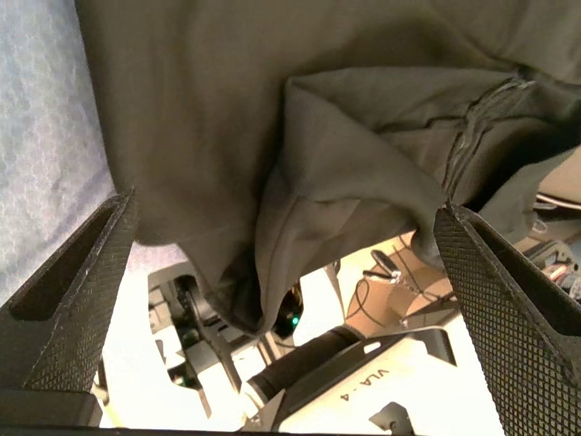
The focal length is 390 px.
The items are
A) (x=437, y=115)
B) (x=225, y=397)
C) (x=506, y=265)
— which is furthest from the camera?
(x=225, y=397)

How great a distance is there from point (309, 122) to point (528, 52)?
24.1cm

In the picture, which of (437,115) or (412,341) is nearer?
(437,115)

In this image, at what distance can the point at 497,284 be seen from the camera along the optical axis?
3.72 inches

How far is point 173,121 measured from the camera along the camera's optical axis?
8.75 inches

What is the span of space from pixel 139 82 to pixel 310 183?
11.8 cm

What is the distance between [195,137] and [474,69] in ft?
0.80

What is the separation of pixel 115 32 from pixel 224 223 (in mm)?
127

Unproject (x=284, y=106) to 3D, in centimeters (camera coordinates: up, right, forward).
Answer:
(7.3, -0.4, 26.0)

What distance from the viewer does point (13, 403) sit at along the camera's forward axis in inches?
2.24

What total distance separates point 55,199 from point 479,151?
1.173 ft

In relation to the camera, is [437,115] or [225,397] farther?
[225,397]

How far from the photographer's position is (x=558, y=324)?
0.09 metres

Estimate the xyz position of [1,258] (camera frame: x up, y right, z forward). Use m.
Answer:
(-0.024, -0.172, 0.220)

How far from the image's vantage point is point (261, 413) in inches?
17.07

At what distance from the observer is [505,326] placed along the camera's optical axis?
91mm

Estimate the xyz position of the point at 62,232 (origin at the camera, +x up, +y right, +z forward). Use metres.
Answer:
(-0.009, -0.141, 0.231)

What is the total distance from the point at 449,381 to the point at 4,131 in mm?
426

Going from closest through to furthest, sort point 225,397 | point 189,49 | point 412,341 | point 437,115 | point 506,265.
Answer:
point 506,265 → point 189,49 → point 437,115 → point 412,341 → point 225,397

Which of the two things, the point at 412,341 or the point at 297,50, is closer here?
the point at 297,50

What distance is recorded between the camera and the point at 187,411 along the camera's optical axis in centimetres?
81.2

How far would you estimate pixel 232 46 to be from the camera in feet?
0.77

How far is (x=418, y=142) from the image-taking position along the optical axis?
12.96 inches
